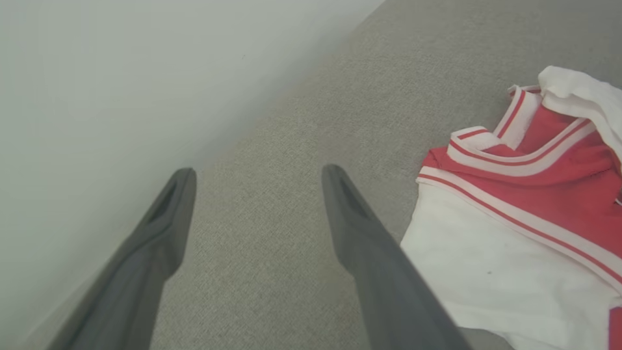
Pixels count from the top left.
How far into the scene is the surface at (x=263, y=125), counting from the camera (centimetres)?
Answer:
It's about 40.4 cm away.
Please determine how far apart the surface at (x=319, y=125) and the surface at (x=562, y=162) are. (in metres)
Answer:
0.222 m or so.
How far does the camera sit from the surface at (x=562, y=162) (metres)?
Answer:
0.269 m.
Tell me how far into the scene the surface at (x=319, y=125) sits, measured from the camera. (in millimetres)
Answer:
Maybe 374 mm.
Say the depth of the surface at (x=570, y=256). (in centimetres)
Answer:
23.6 cm.
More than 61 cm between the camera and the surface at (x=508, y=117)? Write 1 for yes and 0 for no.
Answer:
0
